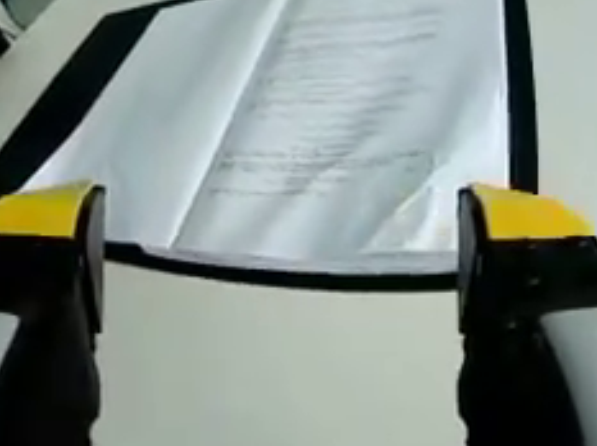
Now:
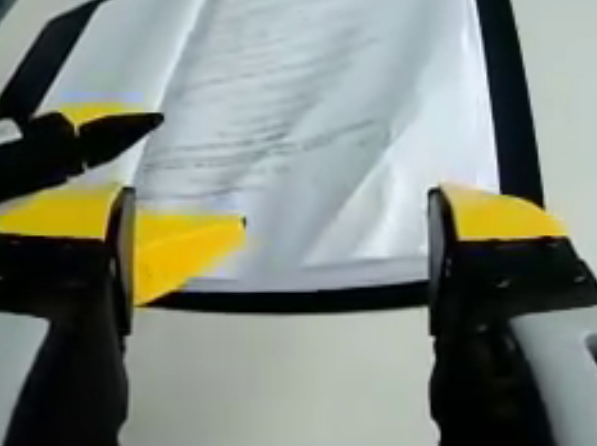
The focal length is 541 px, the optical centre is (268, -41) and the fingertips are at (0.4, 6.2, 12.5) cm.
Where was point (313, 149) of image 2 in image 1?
[371, 167]
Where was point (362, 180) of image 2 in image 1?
[410, 196]
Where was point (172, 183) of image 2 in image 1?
[249, 181]
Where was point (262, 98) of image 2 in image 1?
[328, 121]
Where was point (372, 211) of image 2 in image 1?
[416, 218]
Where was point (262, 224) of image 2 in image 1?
[326, 220]
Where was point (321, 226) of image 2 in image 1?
[375, 226]
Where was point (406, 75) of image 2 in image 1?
[448, 119]
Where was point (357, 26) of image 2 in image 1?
[410, 74]
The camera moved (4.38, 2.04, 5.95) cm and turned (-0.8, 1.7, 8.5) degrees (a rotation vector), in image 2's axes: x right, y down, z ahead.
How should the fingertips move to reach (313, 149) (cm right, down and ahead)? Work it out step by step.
In image 1: (371, 167)
Lens distortion: too large to triangulate
Depth by eye ≈ 21.5 cm
Right of the camera ≈ 1.9 cm
Down from the camera ≈ 7.9 cm
From the fingertips = (right, down, depth) - fingertips = (1.9, 7.9, 21.5) - (0.4, 6.2, 12.5) = (1.5, 1.7, 9.0) cm
Would closing now pinch that exact spot? no
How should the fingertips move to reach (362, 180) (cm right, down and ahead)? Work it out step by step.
In image 1: (410, 196)
Lens distortion: too large to triangulate
Depth by eye ≈ 18.6 cm
Right of the camera ≈ 3.5 cm
Down from the camera ≈ 8.2 cm
From the fingertips = (right, down, depth) - fingertips = (3.5, 8.2, 18.6) - (0.4, 6.2, 12.5) = (3.1, 2.0, 6.1) cm
Would closing now pinch that exact spot? no
